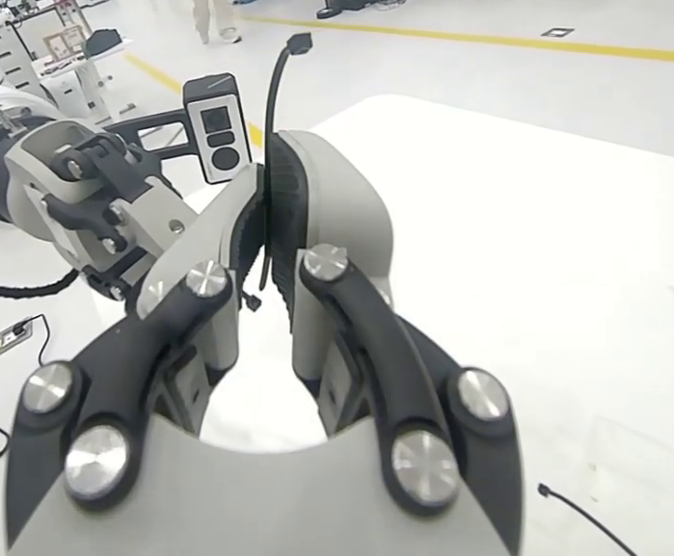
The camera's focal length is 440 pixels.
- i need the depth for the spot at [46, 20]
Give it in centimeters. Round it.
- 229 centimeters.
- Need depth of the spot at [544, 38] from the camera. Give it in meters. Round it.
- 2.34 meters.
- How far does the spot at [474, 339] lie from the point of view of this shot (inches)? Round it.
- 16 inches.
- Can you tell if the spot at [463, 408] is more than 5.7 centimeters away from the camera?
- Yes.
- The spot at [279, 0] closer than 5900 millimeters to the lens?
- Yes.
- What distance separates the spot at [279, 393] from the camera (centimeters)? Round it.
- 40 centimeters.
